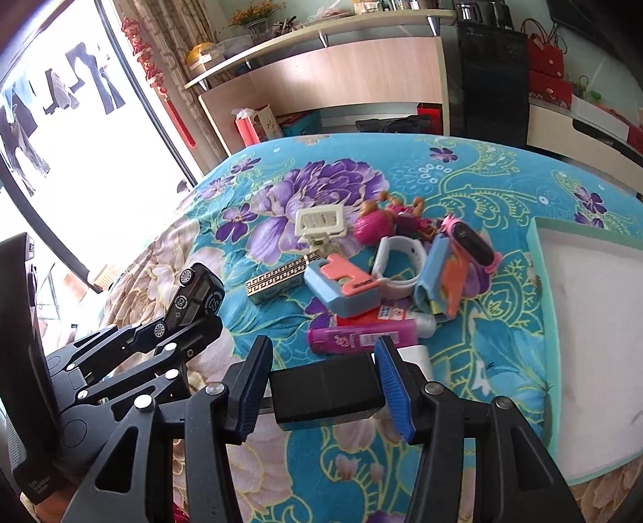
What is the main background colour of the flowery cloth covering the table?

Turquoise blue

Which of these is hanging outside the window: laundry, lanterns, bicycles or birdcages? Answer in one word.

Laundry

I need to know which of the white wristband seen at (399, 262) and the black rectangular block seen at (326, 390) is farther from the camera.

The white wristband.

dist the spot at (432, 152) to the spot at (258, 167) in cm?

It comes to 30.8 cm.

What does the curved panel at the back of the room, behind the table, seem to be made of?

It seems to be made of light-coloured wood.

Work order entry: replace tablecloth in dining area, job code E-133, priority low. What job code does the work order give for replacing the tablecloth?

The job code is E-133.

